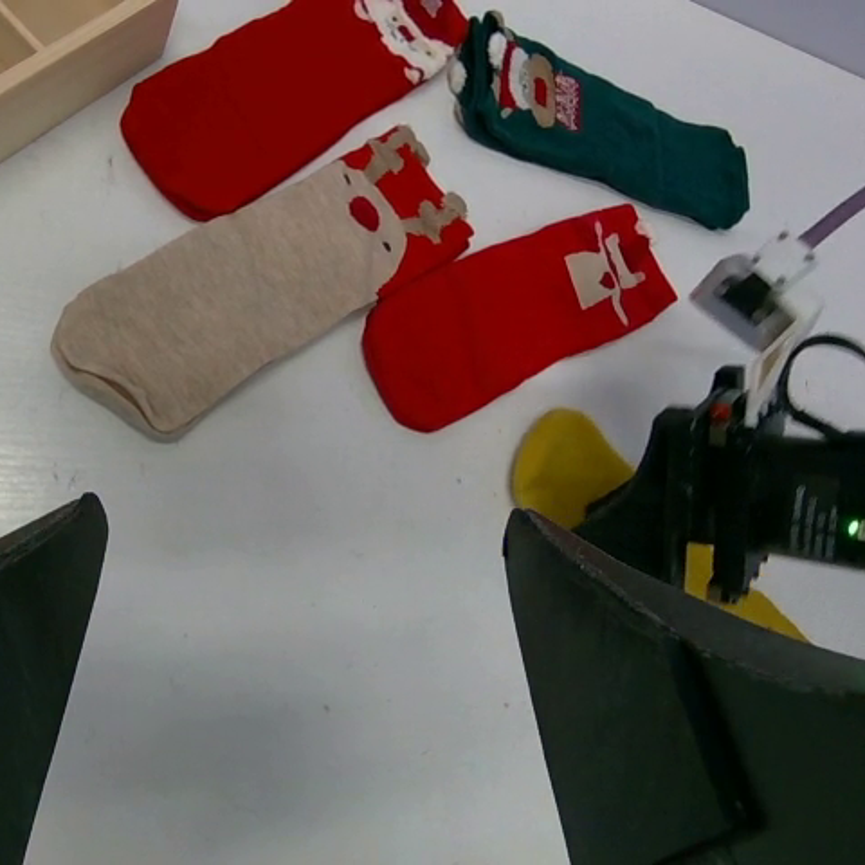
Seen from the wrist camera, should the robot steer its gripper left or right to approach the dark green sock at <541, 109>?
Right.
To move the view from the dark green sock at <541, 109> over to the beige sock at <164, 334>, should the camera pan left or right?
Left.
